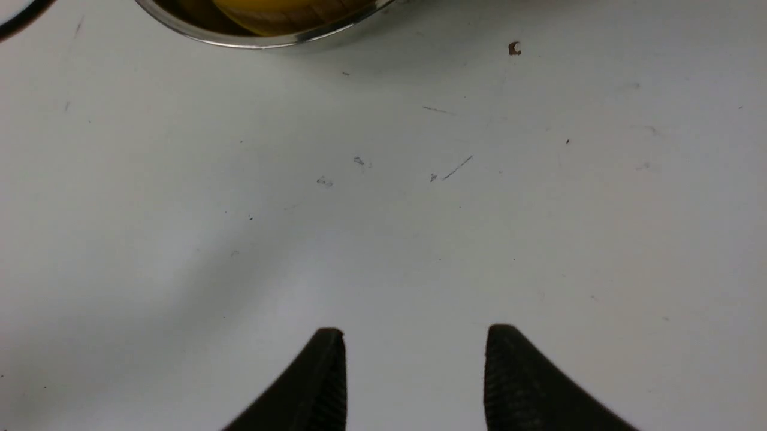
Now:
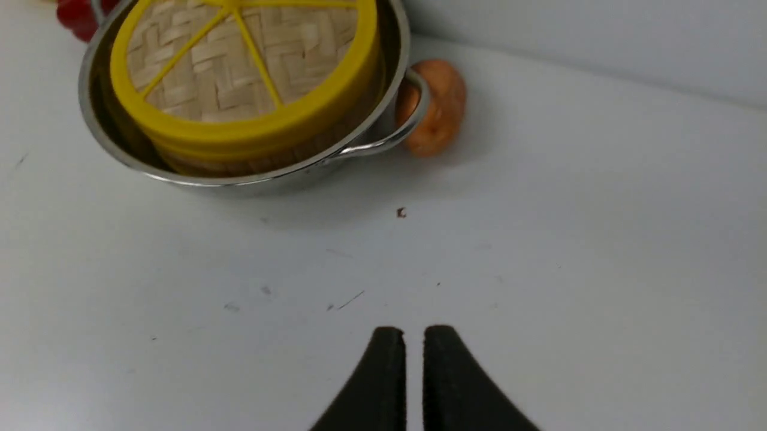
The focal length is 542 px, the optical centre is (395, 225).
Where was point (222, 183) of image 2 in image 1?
[292, 40]
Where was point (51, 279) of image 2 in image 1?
[138, 162]
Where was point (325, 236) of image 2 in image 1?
[420, 89]
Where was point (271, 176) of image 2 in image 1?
[346, 23]
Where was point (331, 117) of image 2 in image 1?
out of view
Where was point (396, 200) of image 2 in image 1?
[508, 32]
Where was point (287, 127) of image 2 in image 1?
out of view
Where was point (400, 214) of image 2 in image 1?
[513, 51]
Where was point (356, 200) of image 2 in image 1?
[455, 38]
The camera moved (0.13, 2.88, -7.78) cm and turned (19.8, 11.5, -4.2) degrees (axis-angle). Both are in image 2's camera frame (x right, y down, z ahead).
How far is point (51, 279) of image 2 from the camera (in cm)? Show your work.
In image 1: (138, 162)
Lens distortion: small
With the camera's turn undone = (138, 162) rotated by (-19.8, -11.5, 4.2) degrees = (-18, 330)
Shift in x = -18 - 51 = -69 px
Pixels from centre = -18 - 395 = -413 px
Depth = (focal length * move right - pixels from centre * move ahead) / shift = (542 * 0.13 - (-413) * (-7.78)) / (-69) = (70.46 - 3213.14) / (-69) = -3142.68 / (-69) = 45.5 cm
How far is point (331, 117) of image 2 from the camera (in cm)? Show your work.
In image 1: out of view, so can't triangulate
Estimated depth ~ 42.5 cm
